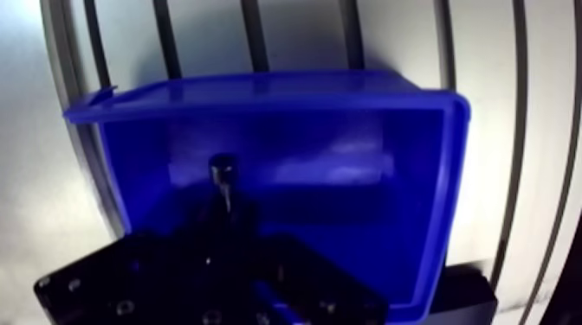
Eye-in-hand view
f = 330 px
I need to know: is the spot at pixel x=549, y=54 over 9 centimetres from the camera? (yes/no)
yes
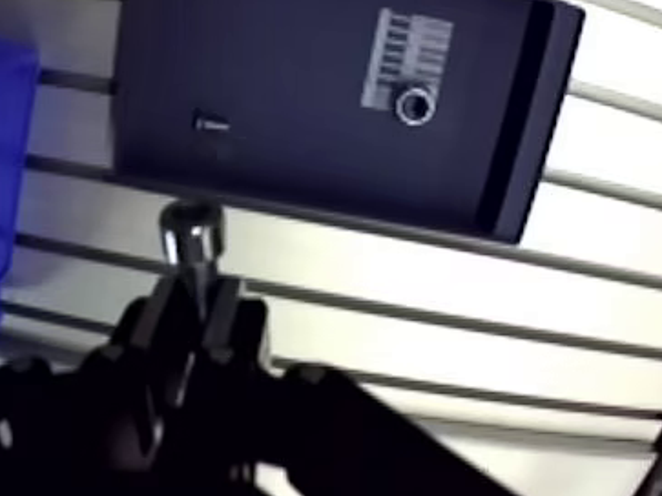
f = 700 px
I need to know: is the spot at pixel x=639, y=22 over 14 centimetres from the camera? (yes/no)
yes
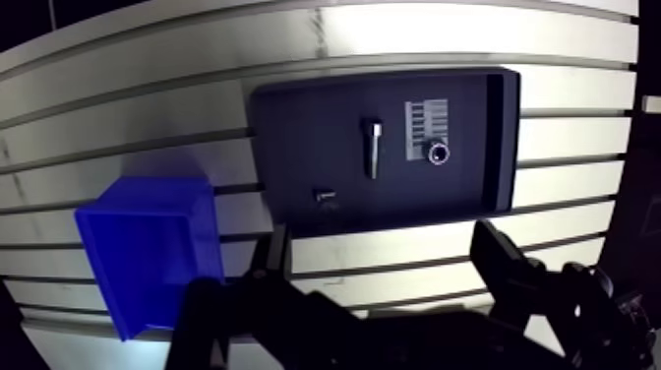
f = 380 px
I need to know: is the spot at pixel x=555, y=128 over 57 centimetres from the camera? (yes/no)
no
